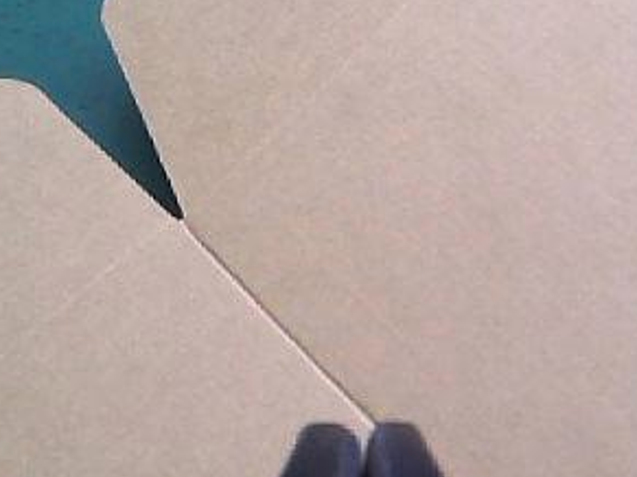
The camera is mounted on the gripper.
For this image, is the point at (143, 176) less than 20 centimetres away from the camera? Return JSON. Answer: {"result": false}
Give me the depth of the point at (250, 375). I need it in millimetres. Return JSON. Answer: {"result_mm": 352}
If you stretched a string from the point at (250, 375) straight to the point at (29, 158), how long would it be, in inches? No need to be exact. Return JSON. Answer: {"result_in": 5}
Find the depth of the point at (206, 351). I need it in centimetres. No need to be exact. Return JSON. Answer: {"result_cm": 36}
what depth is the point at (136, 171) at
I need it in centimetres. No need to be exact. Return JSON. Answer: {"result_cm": 40}
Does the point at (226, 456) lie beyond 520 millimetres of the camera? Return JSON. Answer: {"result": false}
